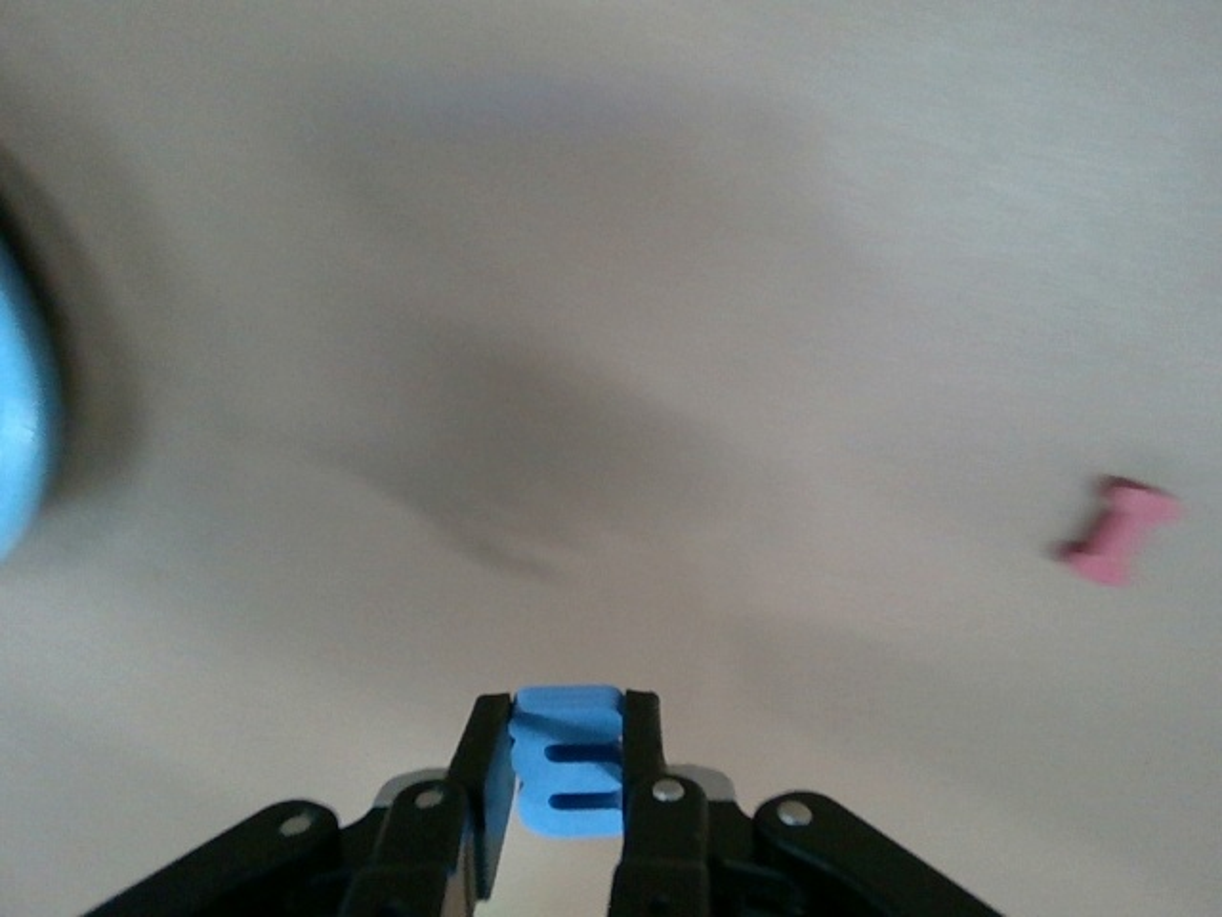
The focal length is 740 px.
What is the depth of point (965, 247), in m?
0.193
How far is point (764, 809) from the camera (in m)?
0.111
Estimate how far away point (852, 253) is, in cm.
19.8
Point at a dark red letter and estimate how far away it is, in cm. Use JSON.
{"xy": [1116, 532], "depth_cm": 21.6}
